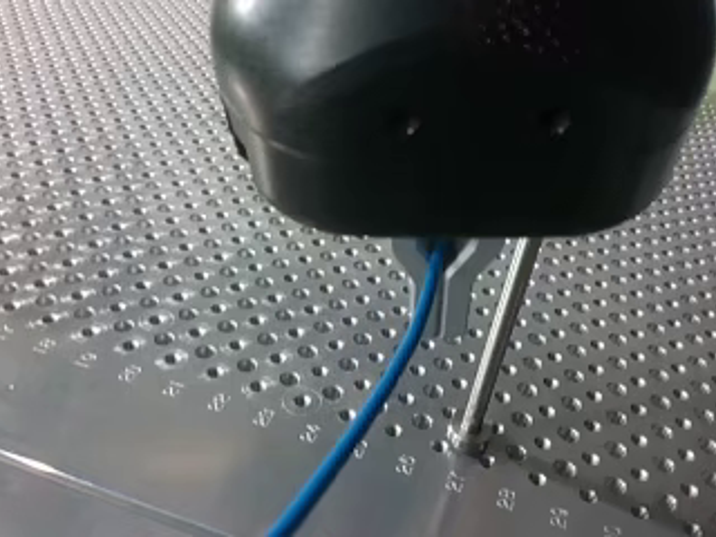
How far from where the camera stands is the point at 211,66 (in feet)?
1.982

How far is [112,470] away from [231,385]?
58mm

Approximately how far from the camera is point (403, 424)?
0.916 ft

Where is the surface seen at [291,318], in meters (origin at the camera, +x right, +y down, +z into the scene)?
(-0.032, 0.024, 0.328)

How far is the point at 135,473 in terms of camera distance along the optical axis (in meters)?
0.245

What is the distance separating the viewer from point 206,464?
0.825ft

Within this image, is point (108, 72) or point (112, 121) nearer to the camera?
point (112, 121)

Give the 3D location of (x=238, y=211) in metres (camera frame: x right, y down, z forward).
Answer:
(-0.071, -0.034, 0.407)

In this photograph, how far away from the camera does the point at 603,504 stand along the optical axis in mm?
256

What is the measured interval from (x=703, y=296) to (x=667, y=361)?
0.082 m

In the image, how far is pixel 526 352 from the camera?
12.90 inches

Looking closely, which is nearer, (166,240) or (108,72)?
(166,240)

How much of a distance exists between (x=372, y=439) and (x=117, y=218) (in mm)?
203

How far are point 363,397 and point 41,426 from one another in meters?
0.124

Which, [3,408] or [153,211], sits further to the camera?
[153,211]

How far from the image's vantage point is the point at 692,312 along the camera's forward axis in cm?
37.5

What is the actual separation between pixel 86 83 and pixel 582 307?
40.6cm

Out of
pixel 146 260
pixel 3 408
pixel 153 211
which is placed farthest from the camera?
pixel 153 211

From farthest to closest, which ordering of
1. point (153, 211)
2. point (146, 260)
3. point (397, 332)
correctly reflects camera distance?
point (153, 211) → point (146, 260) → point (397, 332)

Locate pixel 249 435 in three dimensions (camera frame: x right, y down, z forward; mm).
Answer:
(-42, 65, 265)

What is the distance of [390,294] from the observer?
1.172 feet

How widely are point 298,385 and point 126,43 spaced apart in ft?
1.493

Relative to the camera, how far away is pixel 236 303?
1.095 ft
